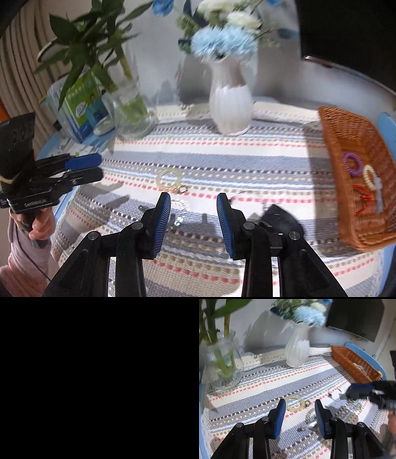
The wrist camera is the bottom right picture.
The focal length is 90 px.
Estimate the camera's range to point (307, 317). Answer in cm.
20.6 centimeters.
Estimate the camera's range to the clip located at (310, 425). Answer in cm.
19.8 centimeters.
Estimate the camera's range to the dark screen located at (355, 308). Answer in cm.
32.7 centimeters.
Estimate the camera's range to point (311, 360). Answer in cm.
41.2 centimeters.
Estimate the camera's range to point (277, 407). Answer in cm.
10.2 centimeters.
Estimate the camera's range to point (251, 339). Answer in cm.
33.1 centimeters.
